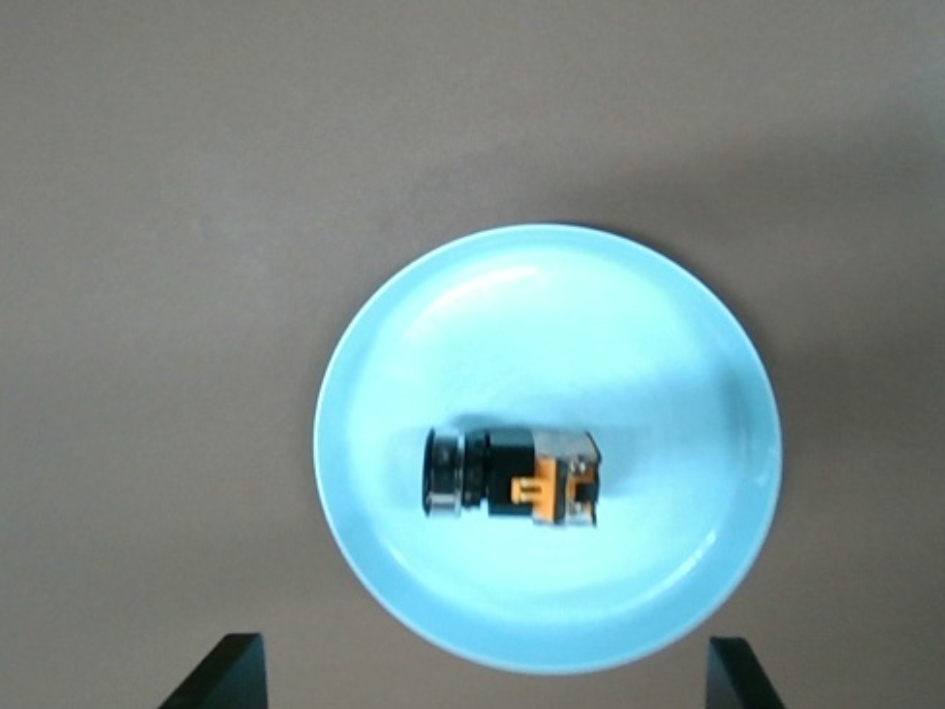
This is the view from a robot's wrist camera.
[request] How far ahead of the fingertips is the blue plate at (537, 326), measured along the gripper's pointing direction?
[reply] Approx. 13.9 centimetres
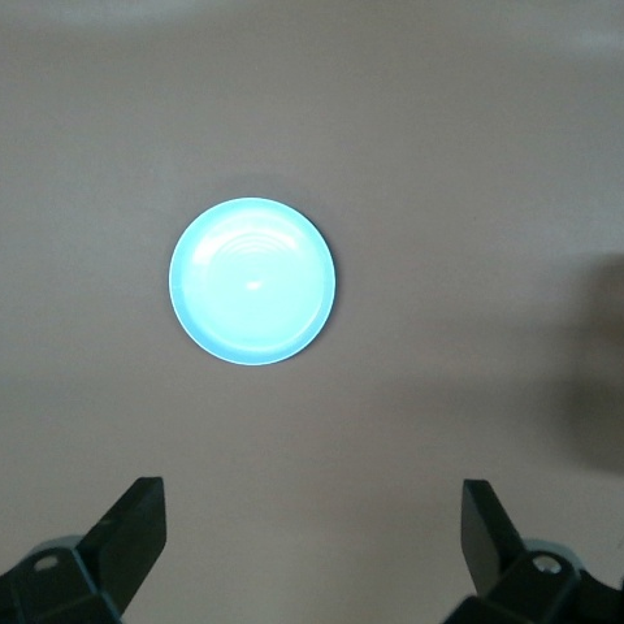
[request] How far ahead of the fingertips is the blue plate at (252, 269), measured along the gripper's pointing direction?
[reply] Approx. 41.2 centimetres
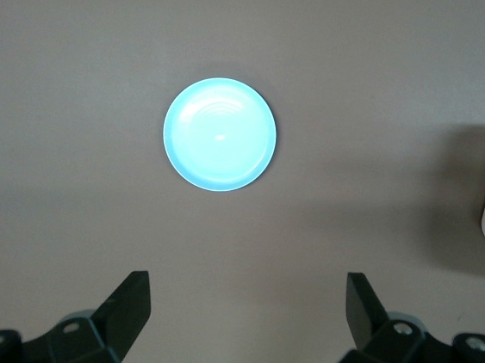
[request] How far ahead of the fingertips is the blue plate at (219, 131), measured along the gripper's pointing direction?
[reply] Approx. 40.0 centimetres
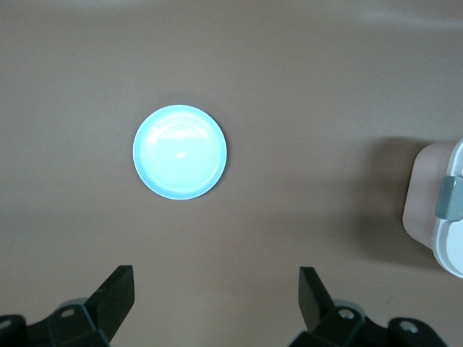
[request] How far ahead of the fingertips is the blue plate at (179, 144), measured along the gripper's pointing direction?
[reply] Approx. 40.4 centimetres
